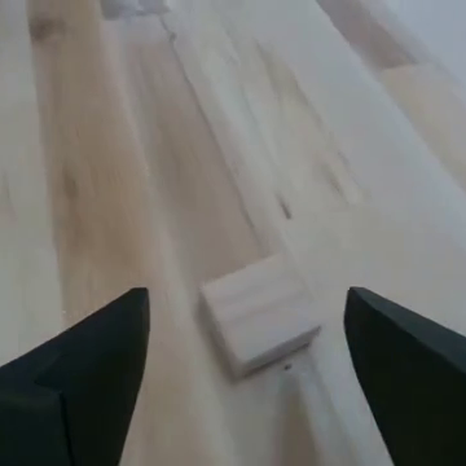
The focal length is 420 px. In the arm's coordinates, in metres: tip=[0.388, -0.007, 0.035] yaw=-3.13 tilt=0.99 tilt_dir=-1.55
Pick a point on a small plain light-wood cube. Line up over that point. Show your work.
Small plain light-wood cube: pixel (259, 315)
Spot straight below the gripper: (246, 346)
Gap right in the image ≈ 0.005 m
Gap up in the image ≈ 0.011 m
Image right, in the arm's axes = (cos(yaw), sin(yaw)) = (cos(-3.13), sin(-3.13)) = (-1.000, -0.012)
Image up, in the arm's axes = (-sin(yaw), cos(yaw)) = (0.012, -1.000)
Move = gap right × image right + gap up × image up = 0.005 × (-1.000, -0.012) + 0.011 × (0.012, -1.000) = (-0.005, -0.011) m
New position = tip + move = (0.388, -0.007) + (-0.005, -0.011) = (0.383, -0.018) m
Length of the move = √((-0.005)² + (-0.011)²) = 0.012 m
Lined up before moving (within 0.02 m)? 0.012 < 0.02, so yes
